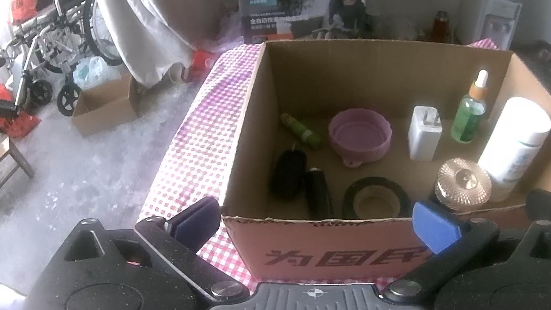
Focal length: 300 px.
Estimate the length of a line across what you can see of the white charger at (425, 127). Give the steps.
True span: about 6.1 cm
Endpoints: (418, 161), (430, 106)
Apparent span = sqrt((430 - 418)^2 + (161 - 106)^2) = 56 px
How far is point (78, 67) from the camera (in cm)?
111.3
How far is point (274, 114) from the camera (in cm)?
33.3
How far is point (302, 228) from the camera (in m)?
0.161
